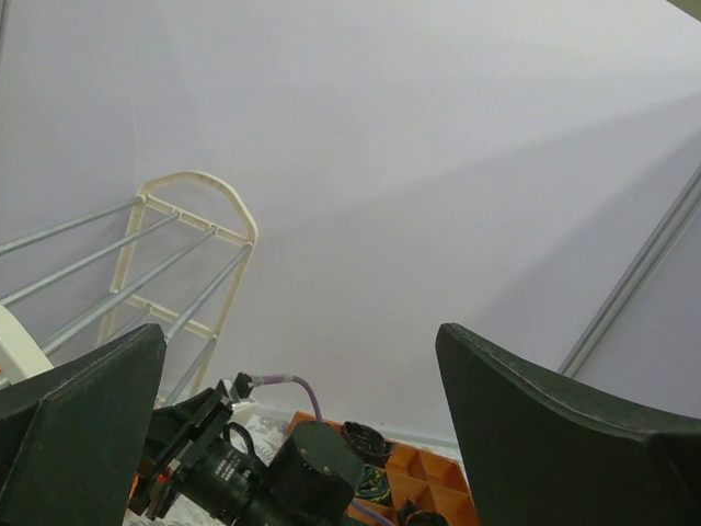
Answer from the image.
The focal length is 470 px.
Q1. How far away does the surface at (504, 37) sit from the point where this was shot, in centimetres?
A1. 76.0 cm

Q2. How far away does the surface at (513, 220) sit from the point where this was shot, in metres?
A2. 0.907 m

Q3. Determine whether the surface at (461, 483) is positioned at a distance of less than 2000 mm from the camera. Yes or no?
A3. Yes

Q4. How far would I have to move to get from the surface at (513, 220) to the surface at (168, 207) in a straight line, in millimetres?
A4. 616 mm

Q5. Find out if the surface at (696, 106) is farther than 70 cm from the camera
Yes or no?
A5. Yes

